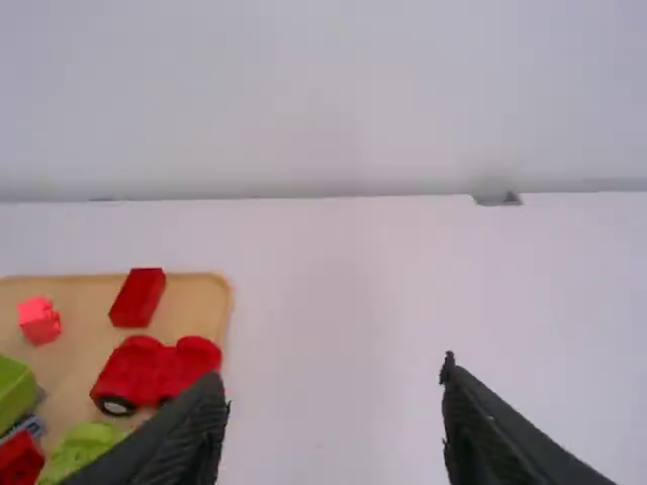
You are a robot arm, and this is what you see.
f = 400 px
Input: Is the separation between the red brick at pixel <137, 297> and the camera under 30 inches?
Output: yes
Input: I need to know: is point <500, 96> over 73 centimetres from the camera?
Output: no
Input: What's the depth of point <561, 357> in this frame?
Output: Somewhere near 35.9 centimetres.
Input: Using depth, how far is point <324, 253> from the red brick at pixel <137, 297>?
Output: Roughly 20.4 centimetres.
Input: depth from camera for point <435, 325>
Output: Approximately 38.7 centimetres.
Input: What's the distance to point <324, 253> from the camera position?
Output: Its depth is about 47.1 centimetres.
